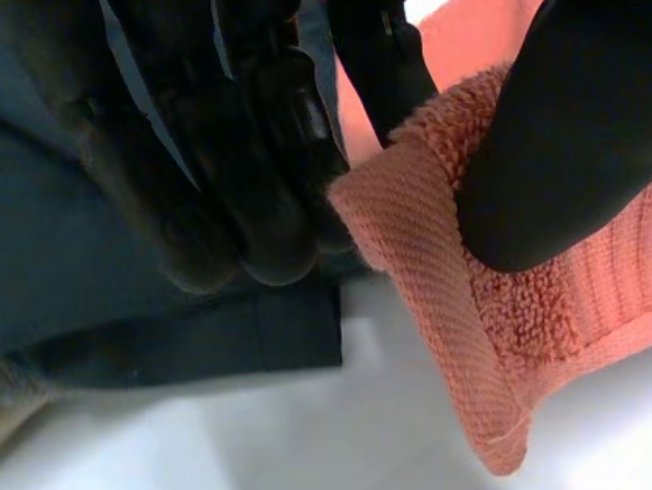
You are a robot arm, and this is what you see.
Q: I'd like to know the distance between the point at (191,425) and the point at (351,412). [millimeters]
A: about 78 mm
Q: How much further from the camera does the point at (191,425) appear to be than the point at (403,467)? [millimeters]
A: about 52 mm
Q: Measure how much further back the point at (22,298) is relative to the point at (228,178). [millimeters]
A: about 110 mm
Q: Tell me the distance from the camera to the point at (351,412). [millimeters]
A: about 243 mm
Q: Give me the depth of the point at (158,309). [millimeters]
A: about 250 mm
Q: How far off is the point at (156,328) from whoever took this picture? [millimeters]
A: about 263 mm
